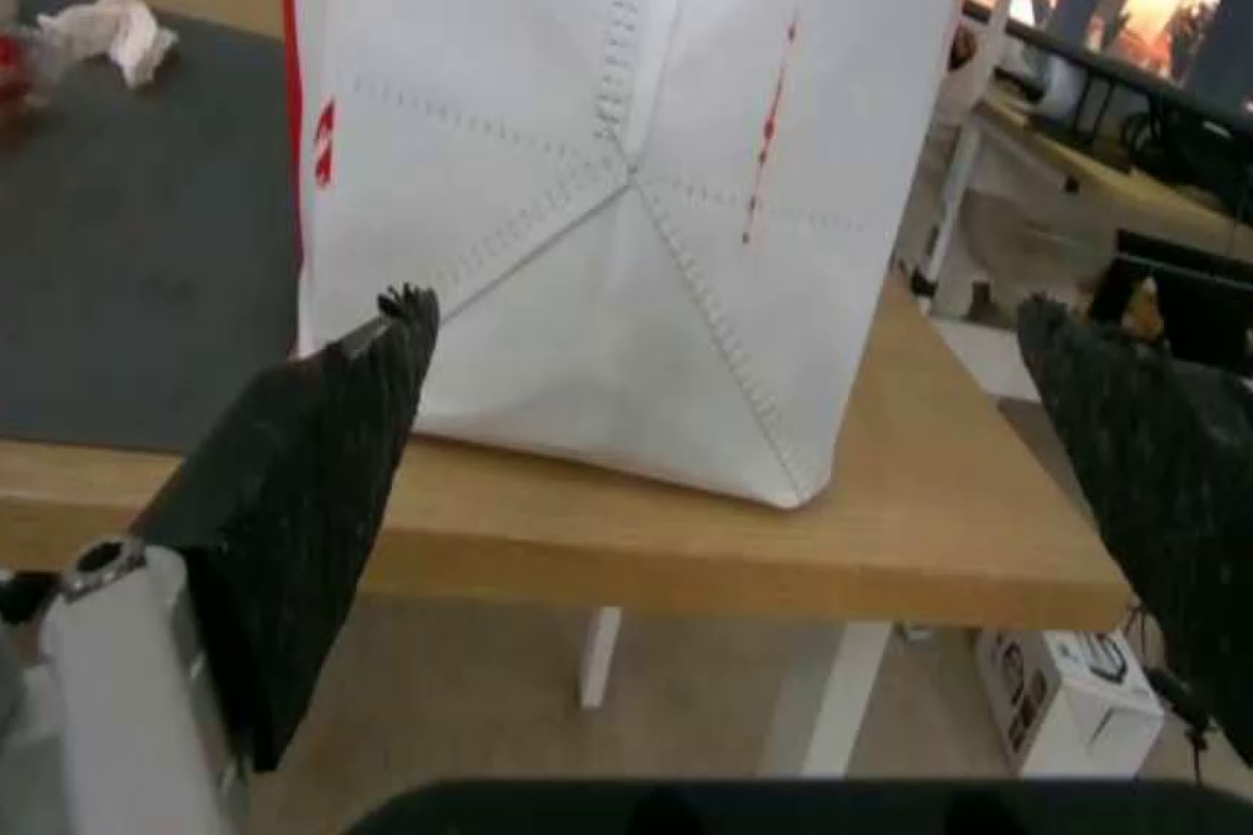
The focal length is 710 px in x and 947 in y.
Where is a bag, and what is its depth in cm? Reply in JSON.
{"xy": [616, 38], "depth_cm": 22.6}
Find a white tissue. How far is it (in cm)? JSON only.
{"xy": [114, 27], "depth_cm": 43.7}
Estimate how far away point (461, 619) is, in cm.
119.2
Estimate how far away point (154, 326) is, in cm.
28.5
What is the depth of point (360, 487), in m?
0.098
